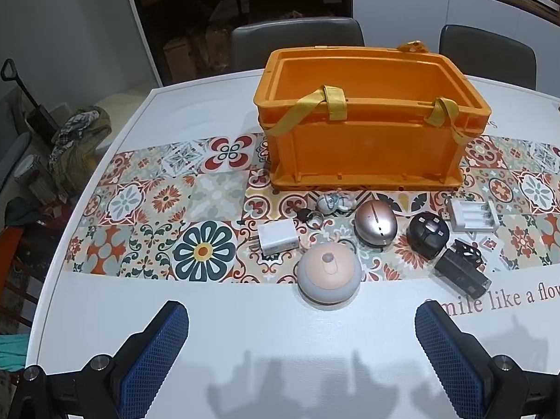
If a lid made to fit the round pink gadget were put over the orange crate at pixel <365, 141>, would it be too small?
Yes

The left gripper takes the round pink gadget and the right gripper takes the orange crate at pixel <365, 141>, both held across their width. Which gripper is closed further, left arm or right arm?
Left arm

